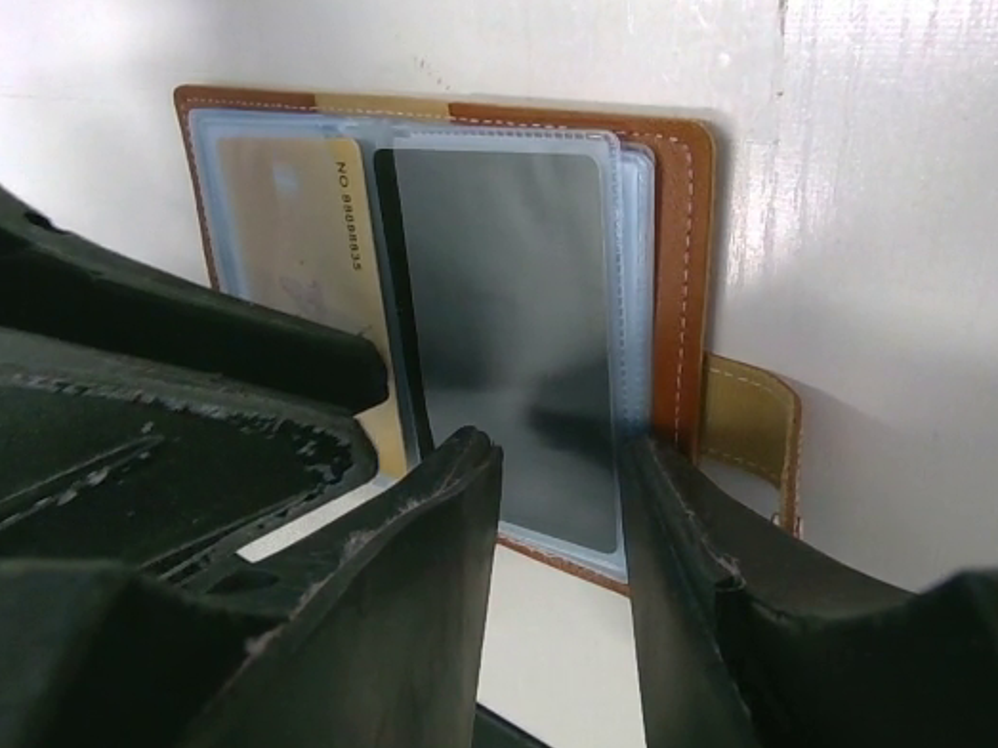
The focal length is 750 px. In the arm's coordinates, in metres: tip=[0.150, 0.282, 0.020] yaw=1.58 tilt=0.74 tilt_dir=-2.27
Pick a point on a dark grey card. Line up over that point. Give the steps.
Dark grey card: pixel (504, 228)
Spot straight below the gripper: (582, 435)
Gap right in the image ≈ -0.019 m
Gap up in the image ≈ 0.041 m
Image right, in the arm's axes = (cos(yaw), sin(yaw)) = (cos(1.58), sin(1.58)) = (-0.009, 1.000)
Image up, in the arm's axes = (-sin(yaw), cos(yaw)) = (-1.000, -0.009)
Move = gap right * image right + gap up * image up = -0.019 * (-0.009, 1.000) + 0.041 * (-1.000, -0.009) = (-0.041, -0.019) m
Target = tip + move = (0.150, 0.282) + (-0.041, -0.019) = (0.109, 0.263) m
Distance to move = sqrt((-0.041)^2 + (-0.019)^2) = 0.045 m
Already lined up (within 0.02 m)? 0.045 >= 0.02, so no
